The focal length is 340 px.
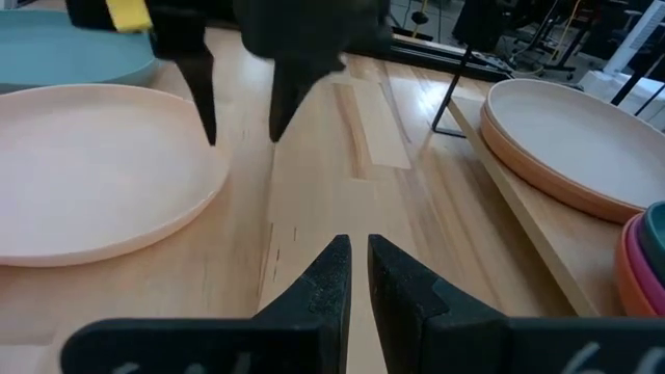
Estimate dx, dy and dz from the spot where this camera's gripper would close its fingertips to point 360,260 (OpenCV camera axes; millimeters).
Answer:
(9, 30, 121)

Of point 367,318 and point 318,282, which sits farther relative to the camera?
point 367,318

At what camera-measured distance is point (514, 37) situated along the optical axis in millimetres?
3394

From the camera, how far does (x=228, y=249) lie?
21.3 centimetres

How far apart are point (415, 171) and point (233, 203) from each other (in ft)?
0.57

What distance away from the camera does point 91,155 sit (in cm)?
24.6

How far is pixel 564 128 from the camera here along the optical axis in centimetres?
32.8

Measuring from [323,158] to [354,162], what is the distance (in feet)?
0.10

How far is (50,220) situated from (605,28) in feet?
14.53

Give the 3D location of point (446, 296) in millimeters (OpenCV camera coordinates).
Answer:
(22, 21, 66)

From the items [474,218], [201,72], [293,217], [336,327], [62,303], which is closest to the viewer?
[336,327]

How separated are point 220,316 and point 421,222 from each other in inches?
6.52

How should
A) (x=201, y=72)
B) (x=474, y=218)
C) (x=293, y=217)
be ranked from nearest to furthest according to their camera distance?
(x=201, y=72) → (x=293, y=217) → (x=474, y=218)

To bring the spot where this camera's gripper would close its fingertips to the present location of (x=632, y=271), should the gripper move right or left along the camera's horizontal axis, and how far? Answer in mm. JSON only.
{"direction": "right", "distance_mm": 137}

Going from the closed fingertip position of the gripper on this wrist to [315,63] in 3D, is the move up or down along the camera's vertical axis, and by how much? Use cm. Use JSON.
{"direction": "up", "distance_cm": 9.9}

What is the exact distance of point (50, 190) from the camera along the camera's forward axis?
215 millimetres

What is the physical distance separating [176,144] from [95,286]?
13.2 centimetres

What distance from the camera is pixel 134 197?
22.6 cm

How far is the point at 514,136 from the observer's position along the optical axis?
0.923ft

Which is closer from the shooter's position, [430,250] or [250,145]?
[430,250]

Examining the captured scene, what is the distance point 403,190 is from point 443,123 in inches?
6.31

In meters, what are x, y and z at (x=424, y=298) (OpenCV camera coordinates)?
(0.018, 0.021, 0.066)

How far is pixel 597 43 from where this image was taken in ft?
10.86

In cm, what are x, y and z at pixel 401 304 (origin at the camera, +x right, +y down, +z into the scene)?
(1.6, 2.6, 7.5)

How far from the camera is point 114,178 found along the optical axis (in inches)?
9.23

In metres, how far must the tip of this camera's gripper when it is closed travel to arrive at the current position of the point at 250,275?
0.12

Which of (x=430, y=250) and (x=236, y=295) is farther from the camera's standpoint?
(x=430, y=250)
